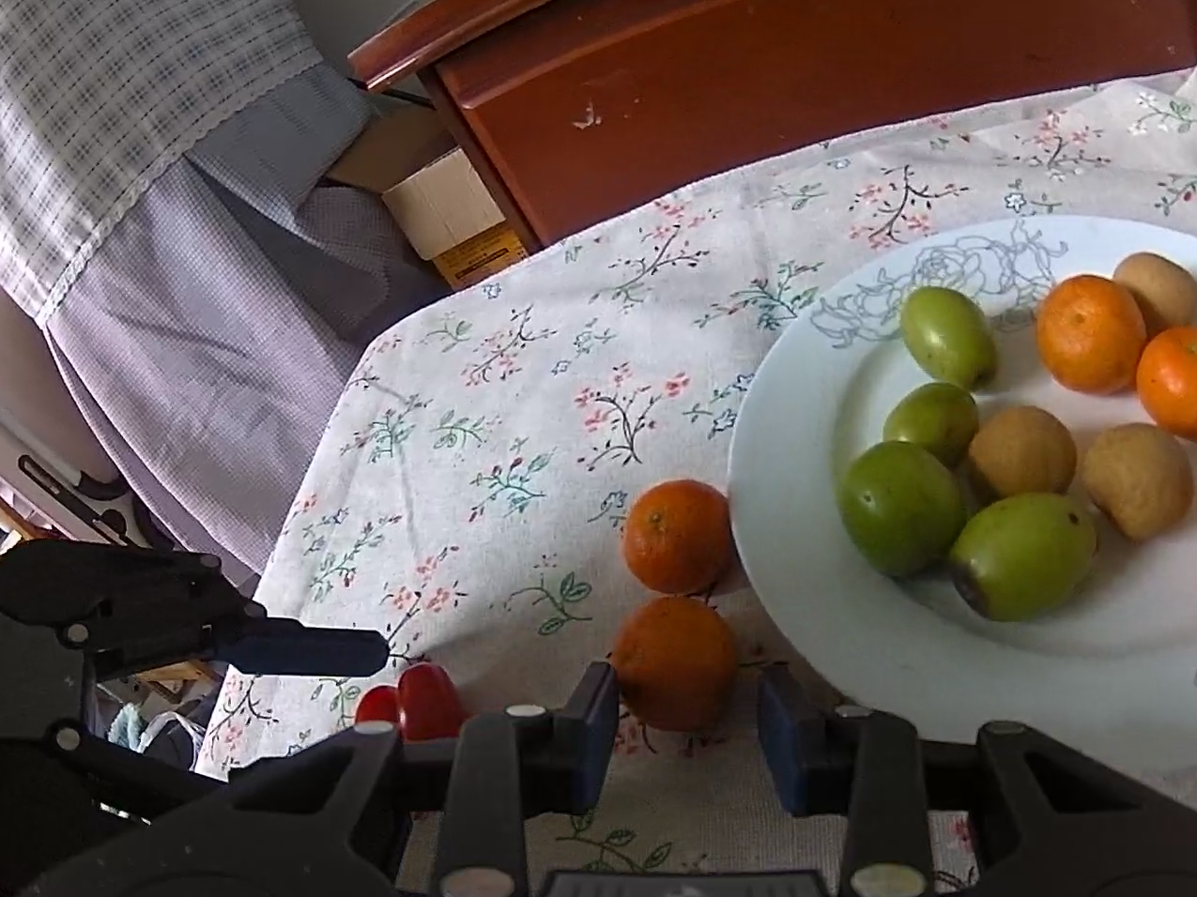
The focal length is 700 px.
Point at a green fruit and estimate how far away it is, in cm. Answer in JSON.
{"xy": [902, 509], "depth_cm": 15.6}
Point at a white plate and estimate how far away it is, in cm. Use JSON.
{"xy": [1162, 666], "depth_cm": 12.4}
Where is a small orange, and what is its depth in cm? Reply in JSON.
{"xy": [1189, 378], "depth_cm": 14.4}
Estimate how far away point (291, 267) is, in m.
0.463
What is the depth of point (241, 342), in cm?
47.1
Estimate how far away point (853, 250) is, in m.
0.273
